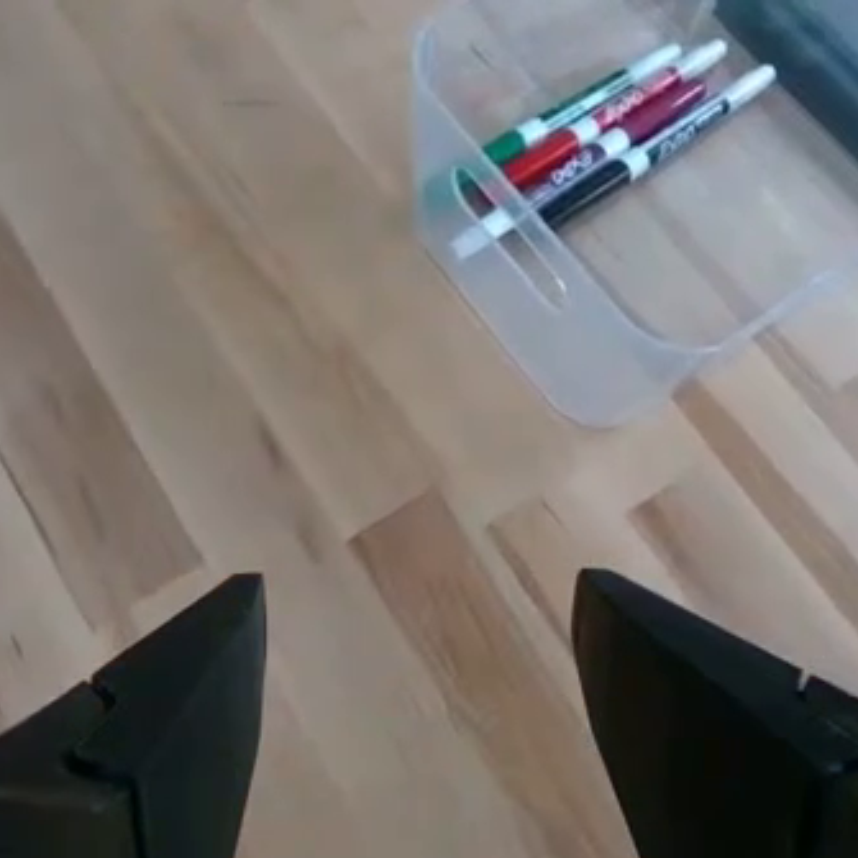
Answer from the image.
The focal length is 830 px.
- Compute the distance along the gripper's forward axis from the finger tips to the green marker at 572,111. I need it in mm. Roughly is fine. Answer in JSON.
- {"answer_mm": 271}
- Which way is the green marker at 572,111 from the gripper, left or right? Answer in JSON.
- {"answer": "right"}
- Where does the green marker at 572,111 lie vertically with respect to the gripper's line of approach, according to the wrist camera, in mm? Roughly is fine. Answer in JSON. Count down as positive.
- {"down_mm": -71}
